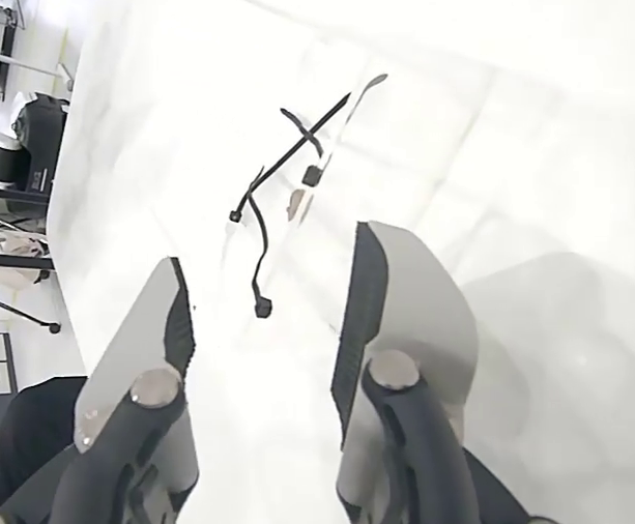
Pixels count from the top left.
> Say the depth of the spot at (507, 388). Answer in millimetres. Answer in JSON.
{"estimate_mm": 133}
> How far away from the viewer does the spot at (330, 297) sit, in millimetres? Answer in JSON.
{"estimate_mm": 187}
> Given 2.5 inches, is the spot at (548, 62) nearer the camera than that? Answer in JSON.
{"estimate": false}
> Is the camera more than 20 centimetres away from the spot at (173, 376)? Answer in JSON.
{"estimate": false}
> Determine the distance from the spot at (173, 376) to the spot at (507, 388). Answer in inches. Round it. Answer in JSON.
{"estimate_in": 4}
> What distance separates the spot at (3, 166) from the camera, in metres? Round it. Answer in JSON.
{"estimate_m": 2.03}
